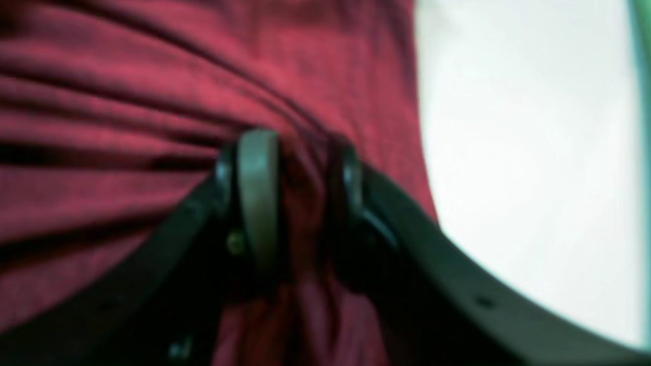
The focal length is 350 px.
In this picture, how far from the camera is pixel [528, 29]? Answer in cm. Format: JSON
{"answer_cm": 15.5}
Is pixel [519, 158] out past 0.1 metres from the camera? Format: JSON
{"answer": true}
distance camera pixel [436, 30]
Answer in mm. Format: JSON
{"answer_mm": 142}
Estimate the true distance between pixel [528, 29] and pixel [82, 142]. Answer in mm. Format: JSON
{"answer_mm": 178}
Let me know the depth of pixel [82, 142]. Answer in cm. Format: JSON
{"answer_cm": 10.1}
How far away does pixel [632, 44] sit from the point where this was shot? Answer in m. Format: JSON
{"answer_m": 0.170}
